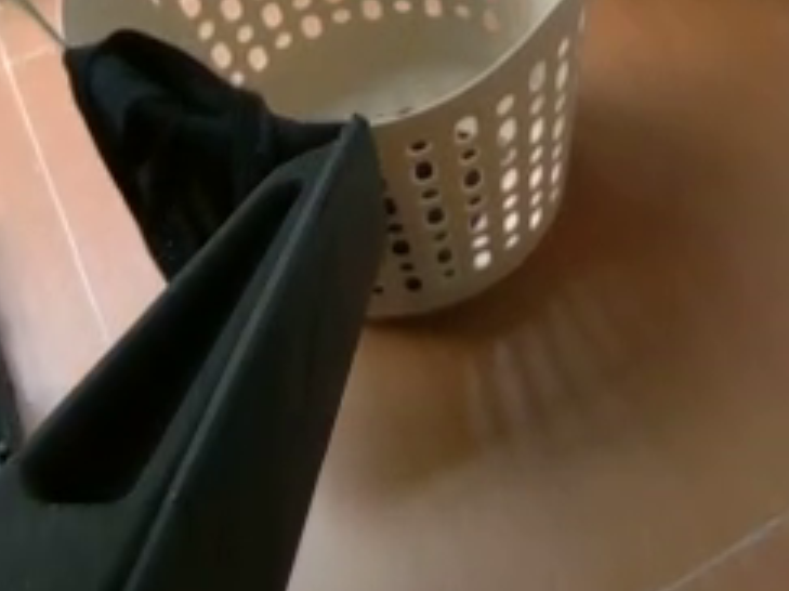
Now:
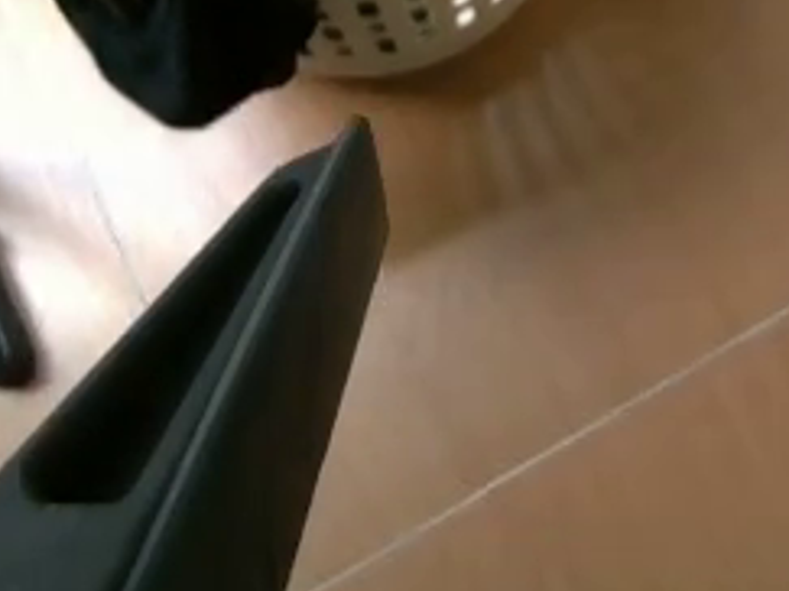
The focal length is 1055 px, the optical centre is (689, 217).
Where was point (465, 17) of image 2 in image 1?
[482, 260]
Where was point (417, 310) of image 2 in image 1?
[430, 527]
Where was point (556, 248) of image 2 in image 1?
[559, 469]
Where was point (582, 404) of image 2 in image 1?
out of view
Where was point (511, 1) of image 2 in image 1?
[522, 248]
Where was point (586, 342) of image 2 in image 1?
[586, 557]
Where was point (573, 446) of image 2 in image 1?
out of view
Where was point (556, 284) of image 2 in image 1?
[559, 502]
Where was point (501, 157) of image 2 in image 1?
[510, 387]
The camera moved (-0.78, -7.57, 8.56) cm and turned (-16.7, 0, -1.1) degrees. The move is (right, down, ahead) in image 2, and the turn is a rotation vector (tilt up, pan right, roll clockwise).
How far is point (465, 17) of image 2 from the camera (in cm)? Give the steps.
In image 1: (482, 260)
Lens distortion: small
Without the rotation = (482, 260) rotated by (16.7, 0, 1.1) degrees = (478, -57)
Shift in y = -57 - 17 = -74 px
Pixels from centre = -57 - 217 = -274 px
Depth = (focal length × move down - pixels from centre × move ahead) / shift = (1055 × (-7.57) - (-274) × 8.56) / (-74) = (-7986.35 - (-2345.44)) / (-74) = -5640.91 / (-74) = 76.2 cm
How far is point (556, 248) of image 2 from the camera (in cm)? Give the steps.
In image 1: (559, 469)
Lens distortion: small
Without the rotation = (559, 469) rotated by (16.7, 0, 1.1) degrees = (561, 154)
Shift in y = 154 - 248 = -94 px
Pixels from centre = 154 - 217 = -63 px
Depth = (focal length × move down - pixels from centre × move ahead) / shift = (1055 × (-7.57) - (-63) × 8.56) / (-94) = (-7986.35 - (-539.28)) / (-94) = -7447.07 / (-94) = 79.2 cm
